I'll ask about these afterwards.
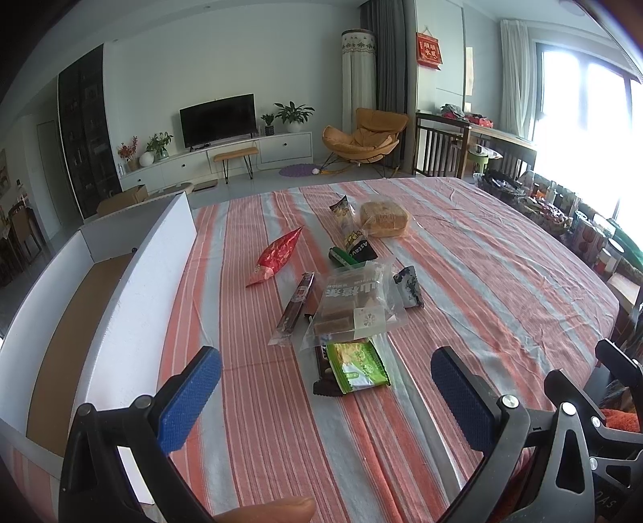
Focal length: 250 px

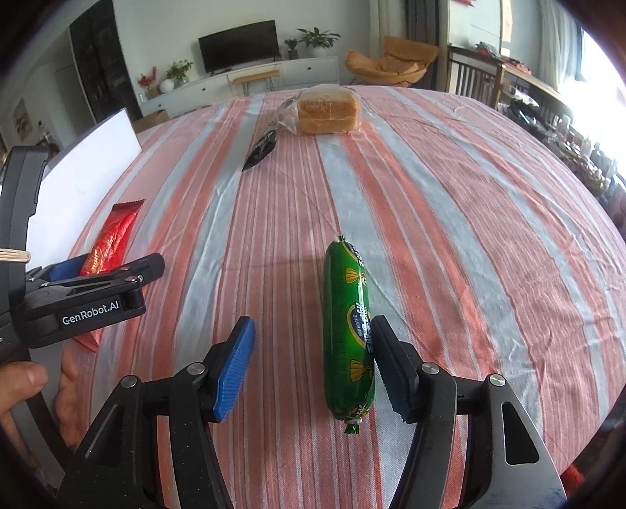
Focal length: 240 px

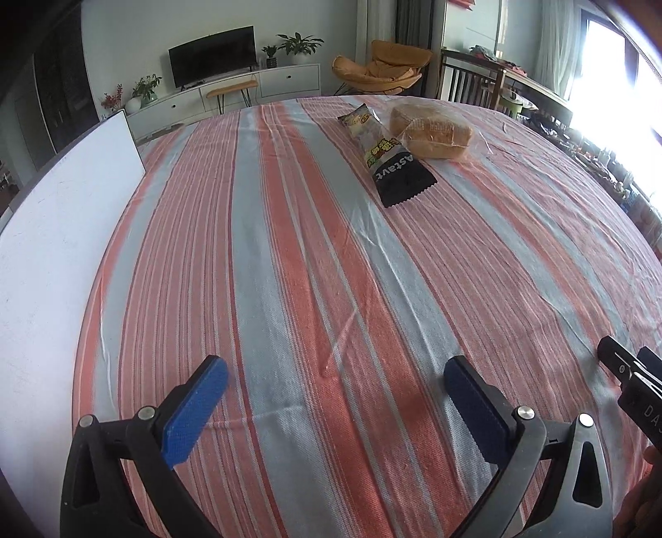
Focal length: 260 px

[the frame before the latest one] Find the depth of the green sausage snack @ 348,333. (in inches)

3.8

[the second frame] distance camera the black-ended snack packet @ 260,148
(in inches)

8.6

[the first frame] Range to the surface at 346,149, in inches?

70.9

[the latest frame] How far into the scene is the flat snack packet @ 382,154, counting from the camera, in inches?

7.5

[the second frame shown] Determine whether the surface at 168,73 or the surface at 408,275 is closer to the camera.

surface at 408,275

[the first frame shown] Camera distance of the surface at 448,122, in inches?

62.2

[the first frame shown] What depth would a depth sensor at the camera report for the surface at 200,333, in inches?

10.3

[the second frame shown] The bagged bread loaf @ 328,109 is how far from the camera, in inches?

9.0

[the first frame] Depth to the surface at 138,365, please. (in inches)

6.6

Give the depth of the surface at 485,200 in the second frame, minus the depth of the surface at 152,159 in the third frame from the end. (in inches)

-72.8

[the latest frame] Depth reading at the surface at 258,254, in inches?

5.9

